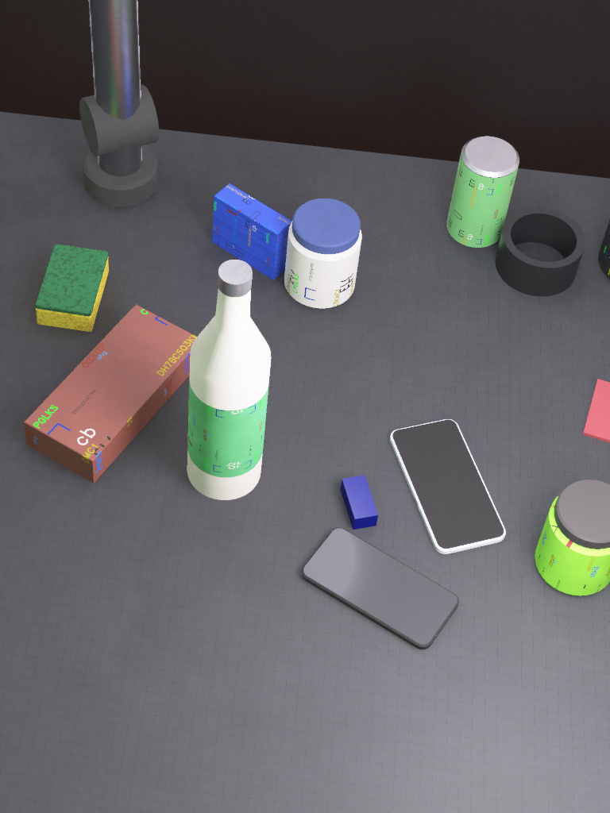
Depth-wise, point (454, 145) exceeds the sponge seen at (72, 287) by 0.49 m.
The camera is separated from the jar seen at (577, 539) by 1.50 m.
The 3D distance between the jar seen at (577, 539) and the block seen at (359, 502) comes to 0.23 m.
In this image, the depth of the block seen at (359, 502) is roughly 1.60 m.
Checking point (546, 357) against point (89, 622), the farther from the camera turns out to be point (546, 357).
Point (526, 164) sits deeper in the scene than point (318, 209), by 0.50 m.
